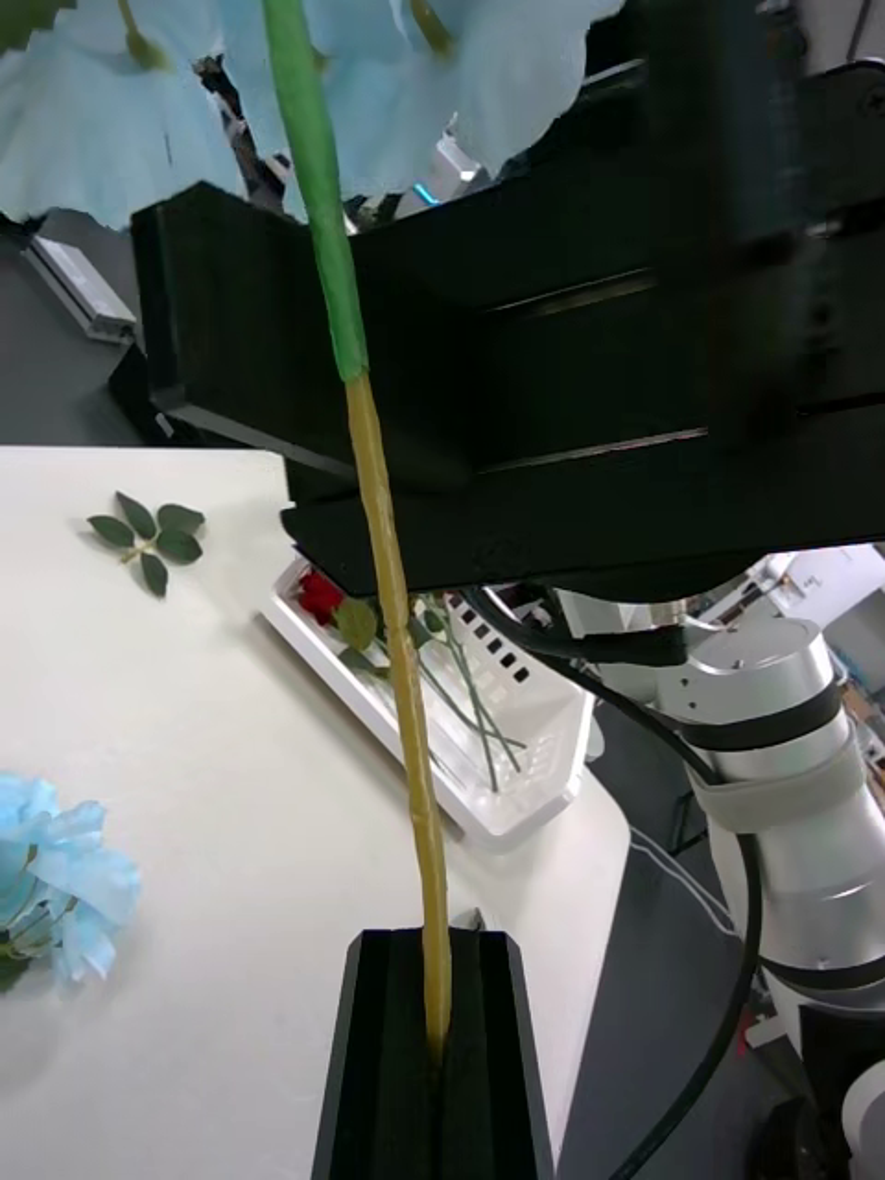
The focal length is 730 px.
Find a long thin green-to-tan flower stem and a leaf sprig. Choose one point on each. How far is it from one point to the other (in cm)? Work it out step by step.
Long thin green-to-tan flower stem: pixel (437, 998), depth ≈ 9.1 cm
Leaf sprig: pixel (174, 530), depth ≈ 70.3 cm
Gap across the image ≈ 28.0 cm
Depth gap = 70.3 − 9.1 = 61.2 cm
Distance = √(gap across the image² + depth gap²) = √(28.0² + 61.2²) = 67.3 cm
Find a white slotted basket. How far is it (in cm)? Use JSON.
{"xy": [548, 727], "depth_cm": 87.4}
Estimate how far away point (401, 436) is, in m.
0.109
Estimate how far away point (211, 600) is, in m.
0.684
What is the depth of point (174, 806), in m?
0.503
